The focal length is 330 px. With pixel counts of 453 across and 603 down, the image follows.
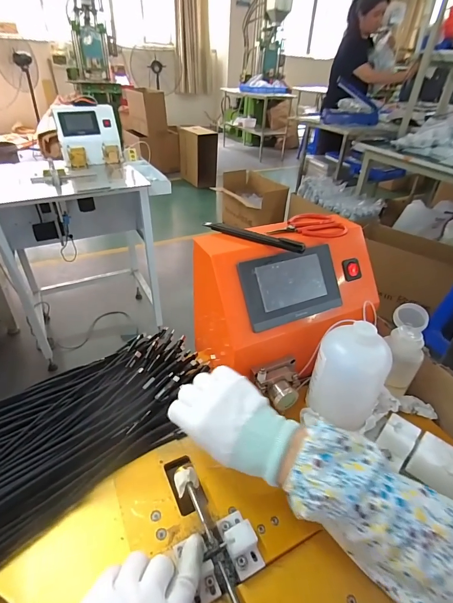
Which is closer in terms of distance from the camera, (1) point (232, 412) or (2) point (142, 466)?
(1) point (232, 412)

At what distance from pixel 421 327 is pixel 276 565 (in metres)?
0.34

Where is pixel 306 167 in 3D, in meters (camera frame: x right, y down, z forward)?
(0.604, -1.009, 2.492)

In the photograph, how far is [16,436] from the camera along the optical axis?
0.36m

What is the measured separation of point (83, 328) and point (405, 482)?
1.76m

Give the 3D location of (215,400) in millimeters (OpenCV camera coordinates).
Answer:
(-10, 95, 318)

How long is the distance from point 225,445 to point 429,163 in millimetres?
1988

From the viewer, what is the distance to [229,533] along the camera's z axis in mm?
302

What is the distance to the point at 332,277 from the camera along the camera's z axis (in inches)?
17.31

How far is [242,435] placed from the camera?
0.979 ft

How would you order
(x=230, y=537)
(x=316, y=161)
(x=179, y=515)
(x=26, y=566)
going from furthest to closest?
(x=316, y=161) > (x=26, y=566) > (x=179, y=515) > (x=230, y=537)

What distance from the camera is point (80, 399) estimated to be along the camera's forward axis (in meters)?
0.41

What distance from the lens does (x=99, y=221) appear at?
57.31 inches

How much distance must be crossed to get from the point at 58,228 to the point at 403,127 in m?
2.05

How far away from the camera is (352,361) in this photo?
36.9 centimetres

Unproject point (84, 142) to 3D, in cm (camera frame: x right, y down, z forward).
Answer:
(-55.4, -62.0, 129.0)

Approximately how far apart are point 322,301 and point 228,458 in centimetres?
22.7

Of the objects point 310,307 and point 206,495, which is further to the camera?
point 310,307

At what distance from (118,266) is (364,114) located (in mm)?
1907

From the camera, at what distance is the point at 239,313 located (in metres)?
0.39

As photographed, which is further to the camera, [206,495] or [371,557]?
[206,495]

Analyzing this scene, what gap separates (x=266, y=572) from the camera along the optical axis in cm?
30.3

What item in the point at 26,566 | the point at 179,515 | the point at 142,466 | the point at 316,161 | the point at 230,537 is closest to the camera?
the point at 230,537
